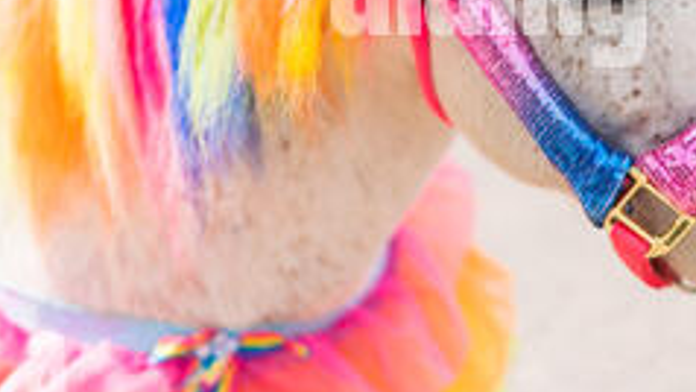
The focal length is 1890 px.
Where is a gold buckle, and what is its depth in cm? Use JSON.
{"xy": [638, 229], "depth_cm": 118.1}
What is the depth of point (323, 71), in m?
1.267
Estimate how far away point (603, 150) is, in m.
1.163
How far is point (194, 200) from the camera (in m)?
1.294
